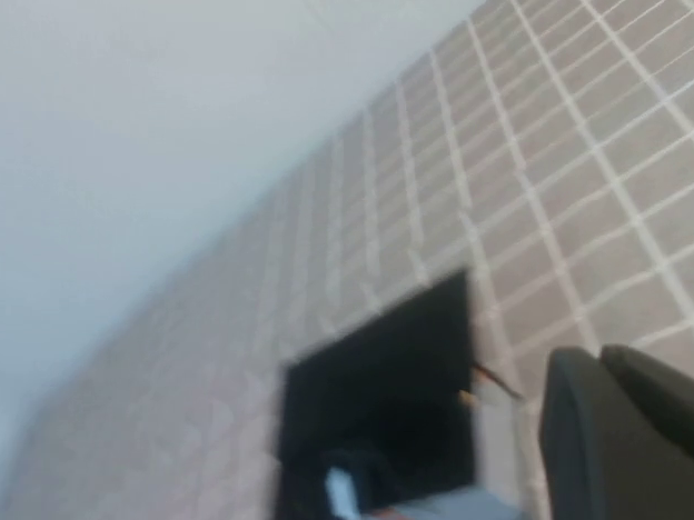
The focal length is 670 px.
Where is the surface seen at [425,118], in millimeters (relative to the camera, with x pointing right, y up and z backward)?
(75, 135, -648)

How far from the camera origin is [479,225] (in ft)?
1.555

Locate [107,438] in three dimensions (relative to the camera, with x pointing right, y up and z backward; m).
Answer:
(-0.282, -0.211, -0.794)

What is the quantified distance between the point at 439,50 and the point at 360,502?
0.518 meters

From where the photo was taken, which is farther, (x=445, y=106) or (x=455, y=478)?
(x=445, y=106)

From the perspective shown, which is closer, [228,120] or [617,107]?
[617,107]

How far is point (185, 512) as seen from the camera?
0.553 metres

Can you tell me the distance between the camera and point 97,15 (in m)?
0.690

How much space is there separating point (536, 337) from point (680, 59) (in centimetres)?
20.5

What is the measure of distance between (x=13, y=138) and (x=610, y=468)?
82.2 centimetres

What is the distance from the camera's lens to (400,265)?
520mm

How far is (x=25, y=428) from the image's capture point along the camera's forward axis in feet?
3.502

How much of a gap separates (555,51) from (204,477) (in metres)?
0.451

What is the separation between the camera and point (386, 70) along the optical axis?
74.0cm

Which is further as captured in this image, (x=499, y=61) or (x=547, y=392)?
(x=499, y=61)

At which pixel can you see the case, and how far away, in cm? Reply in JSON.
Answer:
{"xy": [376, 401], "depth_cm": 38.1}

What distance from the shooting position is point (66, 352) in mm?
1001

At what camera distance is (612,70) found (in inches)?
18.66
